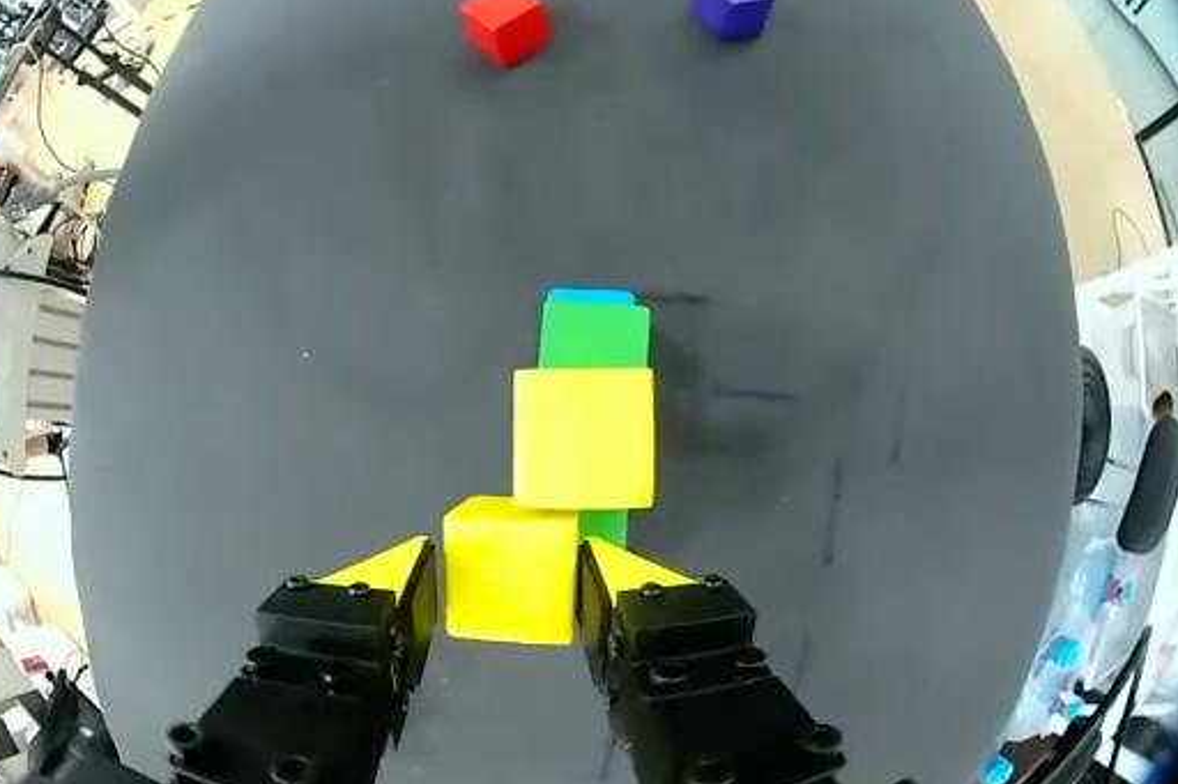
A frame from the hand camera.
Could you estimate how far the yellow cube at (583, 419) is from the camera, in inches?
Approximately 4.0 inches.
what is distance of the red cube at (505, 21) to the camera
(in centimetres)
18.5 centimetres.
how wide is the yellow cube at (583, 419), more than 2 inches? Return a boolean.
false
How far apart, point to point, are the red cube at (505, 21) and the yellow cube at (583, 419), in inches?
They're about 7.6 inches apart.
